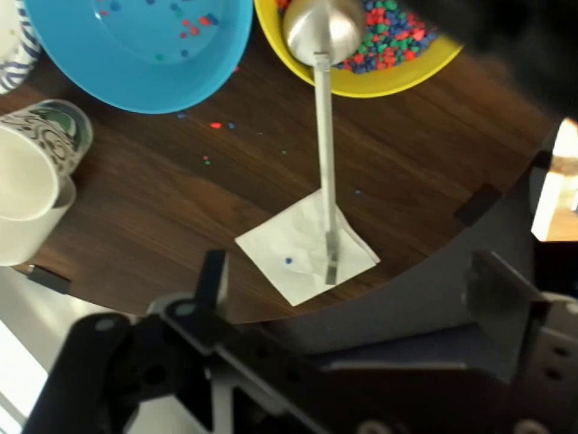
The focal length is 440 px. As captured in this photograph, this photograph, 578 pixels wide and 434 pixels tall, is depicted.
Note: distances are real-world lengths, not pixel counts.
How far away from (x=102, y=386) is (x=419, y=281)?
131.5cm

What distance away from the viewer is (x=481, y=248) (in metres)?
1.277

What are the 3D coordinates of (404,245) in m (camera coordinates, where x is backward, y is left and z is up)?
(-0.517, -0.132, -0.032)

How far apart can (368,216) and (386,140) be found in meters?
0.089

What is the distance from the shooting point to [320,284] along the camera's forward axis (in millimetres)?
543

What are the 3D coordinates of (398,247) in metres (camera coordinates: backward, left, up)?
(-0.519, -0.126, -0.035)

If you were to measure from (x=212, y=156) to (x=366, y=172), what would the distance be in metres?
0.163

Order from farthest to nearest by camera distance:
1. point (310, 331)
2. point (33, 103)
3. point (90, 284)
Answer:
point (310, 331) > point (90, 284) > point (33, 103)

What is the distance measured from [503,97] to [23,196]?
0.459 metres

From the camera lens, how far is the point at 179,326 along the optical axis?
107 mm

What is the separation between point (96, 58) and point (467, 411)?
15.72 inches

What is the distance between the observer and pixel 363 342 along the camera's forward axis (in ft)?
4.757

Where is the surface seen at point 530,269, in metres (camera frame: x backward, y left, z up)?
(-1.328, -0.697, -0.151)

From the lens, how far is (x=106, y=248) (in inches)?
20.68

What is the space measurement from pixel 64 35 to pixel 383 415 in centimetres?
40.4

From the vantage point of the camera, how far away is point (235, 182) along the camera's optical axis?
47.7cm

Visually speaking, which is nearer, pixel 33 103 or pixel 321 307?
pixel 33 103

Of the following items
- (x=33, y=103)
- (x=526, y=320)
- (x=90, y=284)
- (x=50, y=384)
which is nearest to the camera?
(x=50, y=384)

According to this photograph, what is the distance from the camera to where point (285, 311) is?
0.570m

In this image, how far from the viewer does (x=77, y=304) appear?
108.5 centimetres

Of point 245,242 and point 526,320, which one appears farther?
point 245,242

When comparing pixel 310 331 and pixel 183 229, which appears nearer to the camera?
pixel 183 229

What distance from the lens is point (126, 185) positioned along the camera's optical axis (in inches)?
18.93
